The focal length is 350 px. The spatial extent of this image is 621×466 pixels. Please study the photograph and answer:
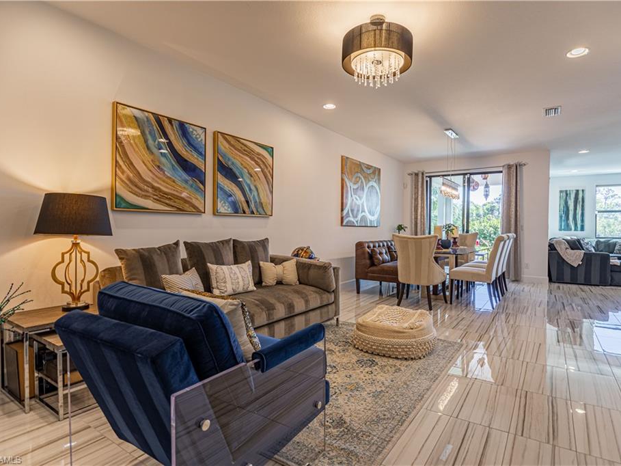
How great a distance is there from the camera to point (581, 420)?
1.92m

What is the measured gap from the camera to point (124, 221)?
3.04m

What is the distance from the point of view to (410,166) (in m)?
8.31

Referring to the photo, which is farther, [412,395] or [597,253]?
[597,253]

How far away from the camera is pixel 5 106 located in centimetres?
237

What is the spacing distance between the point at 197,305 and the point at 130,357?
246mm

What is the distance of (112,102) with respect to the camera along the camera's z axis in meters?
2.93

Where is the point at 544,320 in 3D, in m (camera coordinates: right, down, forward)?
(2.79, 1.04, 4.02)

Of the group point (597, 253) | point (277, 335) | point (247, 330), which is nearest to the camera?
point (247, 330)

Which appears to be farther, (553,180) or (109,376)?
(553,180)

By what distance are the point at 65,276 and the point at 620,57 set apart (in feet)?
16.4

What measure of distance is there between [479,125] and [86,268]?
5.34m

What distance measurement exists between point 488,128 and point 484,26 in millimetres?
3063

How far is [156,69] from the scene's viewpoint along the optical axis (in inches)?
128

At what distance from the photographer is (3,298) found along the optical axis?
93.3 inches

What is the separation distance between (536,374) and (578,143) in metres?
5.50

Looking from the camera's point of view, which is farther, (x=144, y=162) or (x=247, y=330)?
(x=144, y=162)

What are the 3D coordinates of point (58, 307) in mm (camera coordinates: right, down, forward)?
(-1841, 542, 2596)

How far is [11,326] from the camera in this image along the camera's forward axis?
2.27 m

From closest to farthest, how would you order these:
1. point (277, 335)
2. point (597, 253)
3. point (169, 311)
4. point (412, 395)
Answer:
1. point (169, 311)
2. point (412, 395)
3. point (277, 335)
4. point (597, 253)

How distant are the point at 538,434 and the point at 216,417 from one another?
5.65ft

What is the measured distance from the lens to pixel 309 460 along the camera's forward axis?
5.37 ft

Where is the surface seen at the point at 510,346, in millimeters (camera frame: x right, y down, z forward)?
(1857, 1048, 3132)
